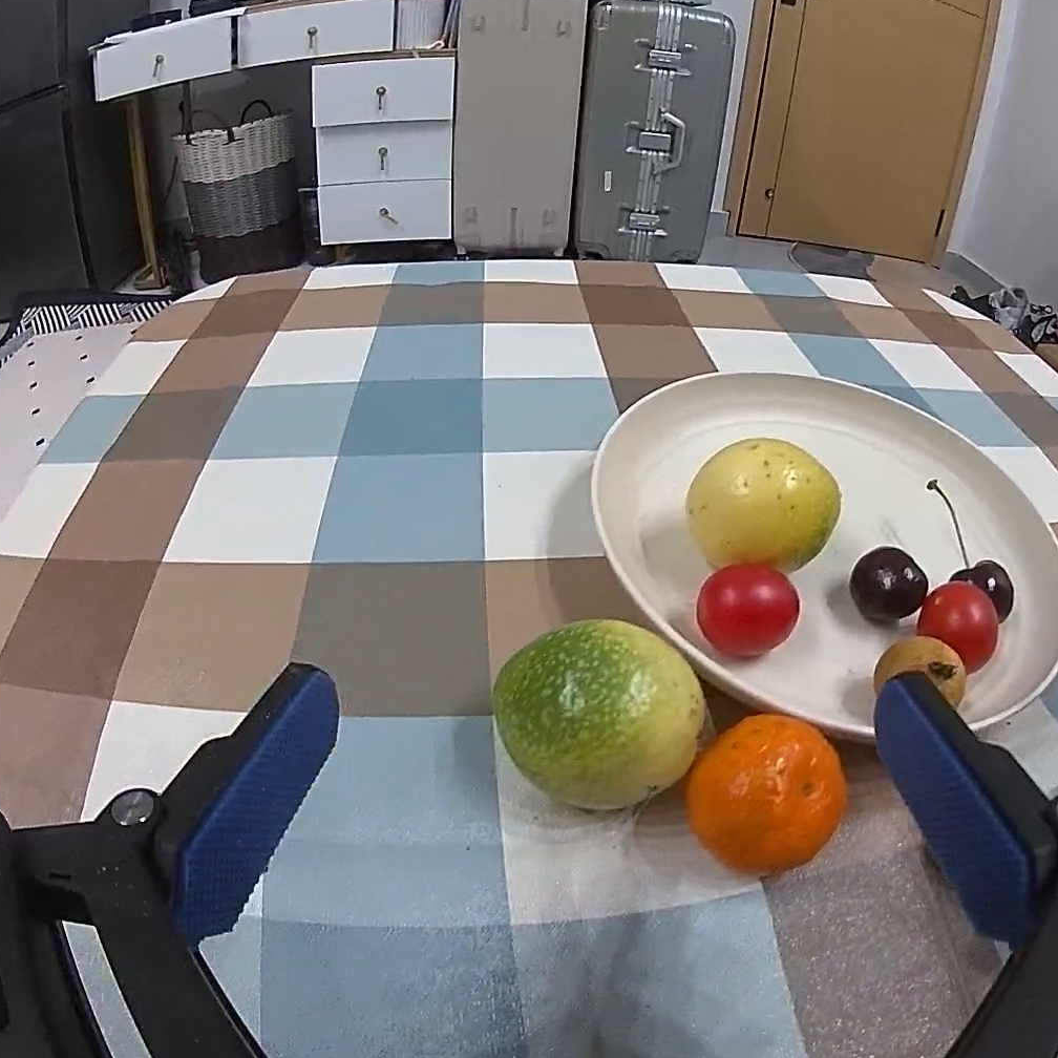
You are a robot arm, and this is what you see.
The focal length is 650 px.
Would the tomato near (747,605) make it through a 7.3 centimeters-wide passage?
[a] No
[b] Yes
b
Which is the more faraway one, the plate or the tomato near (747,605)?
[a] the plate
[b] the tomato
a
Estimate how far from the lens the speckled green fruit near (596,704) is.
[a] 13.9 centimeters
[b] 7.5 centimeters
a
